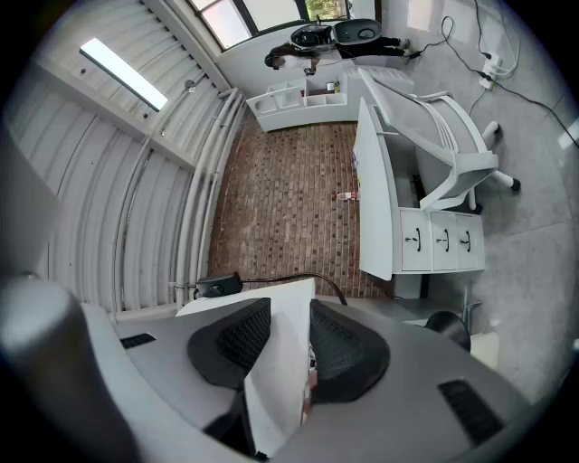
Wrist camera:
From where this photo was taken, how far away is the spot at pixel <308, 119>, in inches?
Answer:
58.2 inches, roughly.
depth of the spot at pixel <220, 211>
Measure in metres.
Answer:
Looks like 1.695 metres.
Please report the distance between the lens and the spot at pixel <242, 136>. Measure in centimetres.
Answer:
The spot at pixel <242, 136> sits about 188.5 centimetres away.
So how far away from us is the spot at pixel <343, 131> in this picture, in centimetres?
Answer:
About 144.9 centimetres from the camera.
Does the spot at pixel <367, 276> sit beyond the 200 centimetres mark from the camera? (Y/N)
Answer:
N.
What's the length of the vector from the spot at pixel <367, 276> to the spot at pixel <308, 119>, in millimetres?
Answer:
Around 1950 millimetres, point to point.
